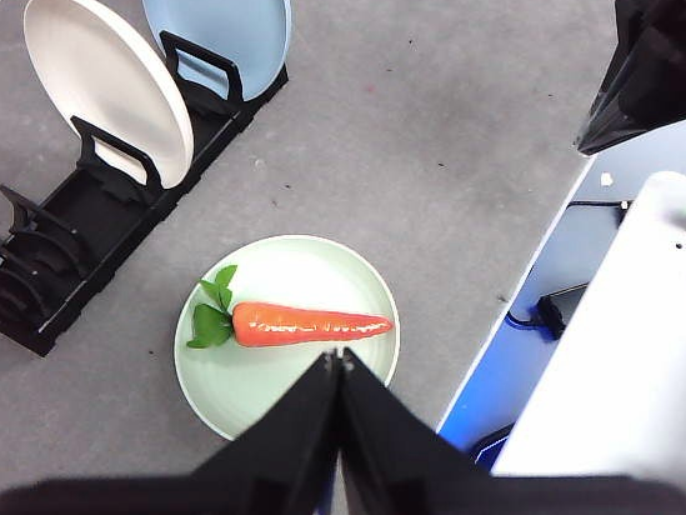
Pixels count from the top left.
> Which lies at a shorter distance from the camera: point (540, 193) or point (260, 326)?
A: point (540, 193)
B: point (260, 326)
B
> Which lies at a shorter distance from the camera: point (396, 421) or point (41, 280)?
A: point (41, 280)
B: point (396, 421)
B
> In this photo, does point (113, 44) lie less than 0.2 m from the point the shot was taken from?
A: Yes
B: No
B
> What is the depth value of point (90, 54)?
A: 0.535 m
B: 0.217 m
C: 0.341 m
A
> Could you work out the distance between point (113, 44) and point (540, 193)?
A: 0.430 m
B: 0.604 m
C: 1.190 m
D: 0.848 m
A
